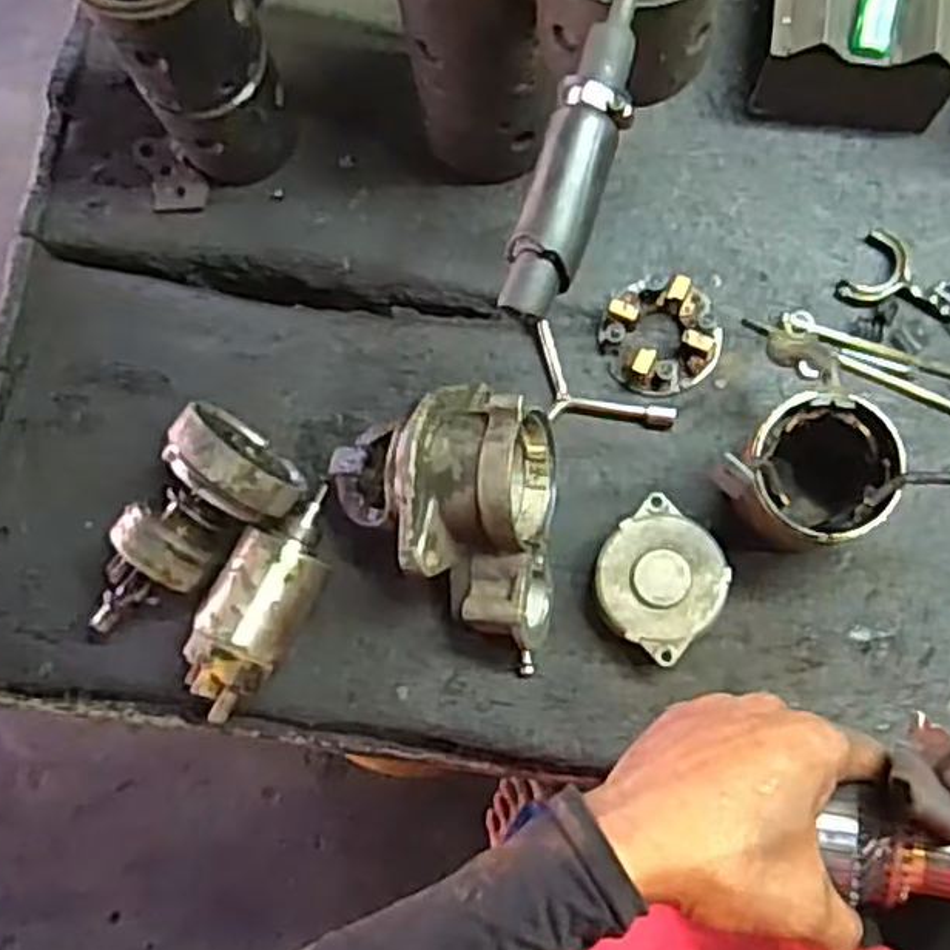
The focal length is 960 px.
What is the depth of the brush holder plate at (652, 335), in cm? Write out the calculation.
Opposite edges: (595, 335), (723, 335)
Physical span ≈ 8.1 cm
Span in the image = 723 - 595 = 128 px
Depth = focal length * physical span / span in the image = 960 * 8.1 / 128 = 60.8 cm
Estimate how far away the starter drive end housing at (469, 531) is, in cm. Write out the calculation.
Opposite edges: (533, 406), (520, 675)
Physical span ≈ 15.7 cm
Span in the image = sqrt((533 - 520)^2 + (675 - 406)^2) = 269 px
Depth = focal length * physical span / span in the image = 960 * 15.7 / 269 = 56.0 cm
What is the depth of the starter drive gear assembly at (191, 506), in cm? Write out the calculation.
Opposite edges: (263, 437), (94, 634)
Physical span ≈ 15.2 cm
Span in the image = sqrt((263 - 94)^2 + (634 - 437)^2) = 260 px
Depth = focal length * physical span / span in the image = 960 * 15.2 / 260 = 56.1 cm
